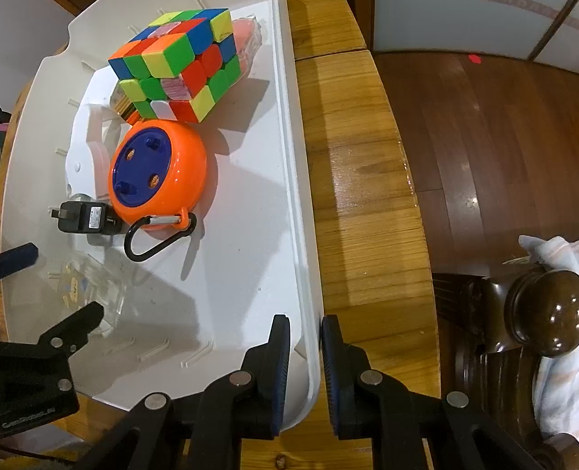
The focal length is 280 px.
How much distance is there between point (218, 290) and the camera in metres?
0.169

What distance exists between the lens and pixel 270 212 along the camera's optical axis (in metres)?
0.167

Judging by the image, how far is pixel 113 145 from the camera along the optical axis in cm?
20.3

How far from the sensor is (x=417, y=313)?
5.81 inches

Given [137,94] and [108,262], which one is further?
[108,262]

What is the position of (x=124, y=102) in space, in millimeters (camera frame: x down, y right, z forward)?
(-106, -132, 176)

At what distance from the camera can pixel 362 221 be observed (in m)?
0.160

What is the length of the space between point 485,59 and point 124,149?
1.243 m

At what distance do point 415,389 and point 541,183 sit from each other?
3.291ft

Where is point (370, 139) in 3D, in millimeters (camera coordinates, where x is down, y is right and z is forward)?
(-60, 50, 163)

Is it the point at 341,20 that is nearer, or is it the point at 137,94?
the point at 137,94

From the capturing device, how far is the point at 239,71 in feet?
0.536

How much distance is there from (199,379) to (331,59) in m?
0.226

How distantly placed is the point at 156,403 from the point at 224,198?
132mm

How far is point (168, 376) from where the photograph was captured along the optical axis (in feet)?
0.440

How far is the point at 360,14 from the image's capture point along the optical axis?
64.2 centimetres

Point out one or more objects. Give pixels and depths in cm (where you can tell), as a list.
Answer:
- wooden table (360,185): 16.2 cm
- dark bedpost knob (550,311)
